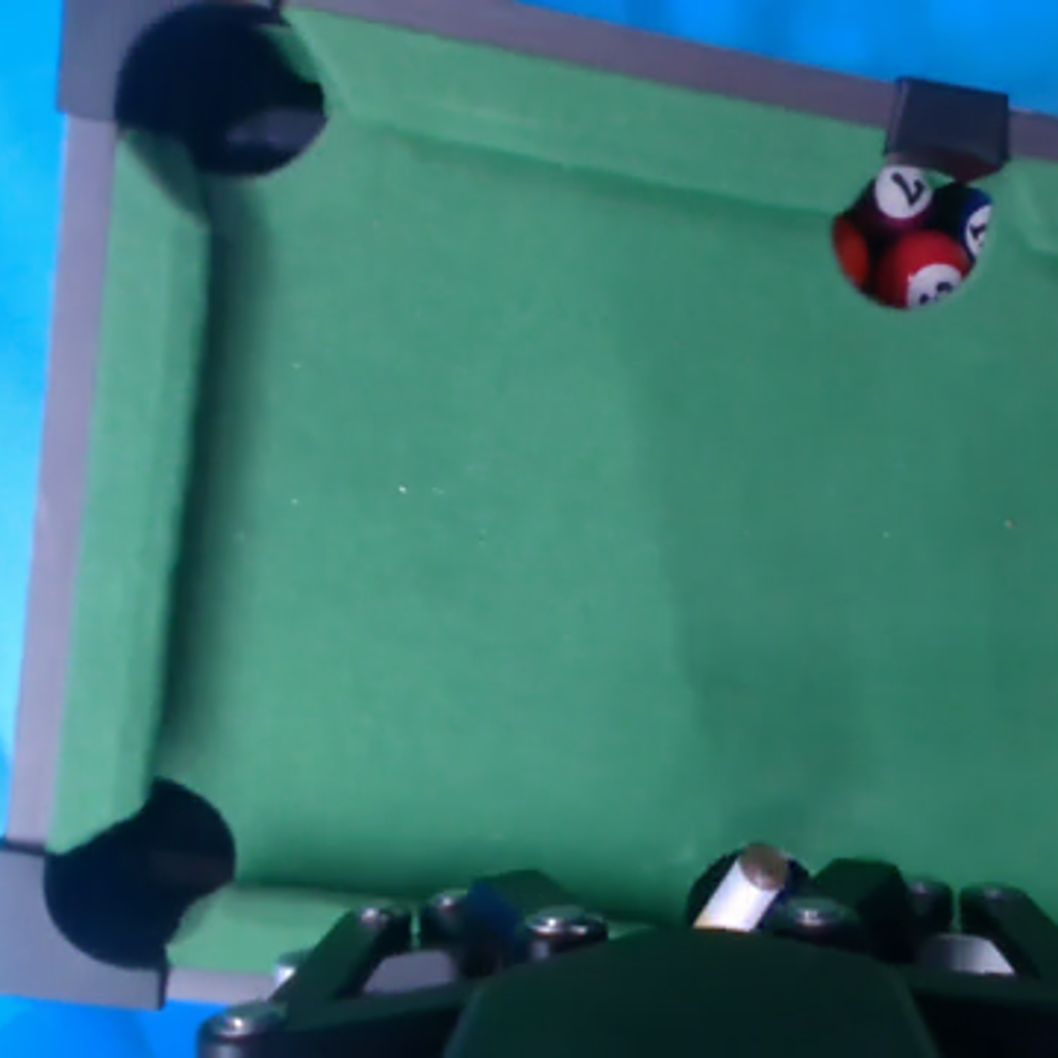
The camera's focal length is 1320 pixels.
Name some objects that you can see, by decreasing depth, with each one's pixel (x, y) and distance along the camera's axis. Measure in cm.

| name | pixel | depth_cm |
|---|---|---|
| red billiard ball | [962, 213] | 32.3 |
| red billiard ball | [921, 268] | 32.2 |
| red billiard ball | [900, 201] | 31.6 |
| red billiard ball | [850, 248] | 31.6 |

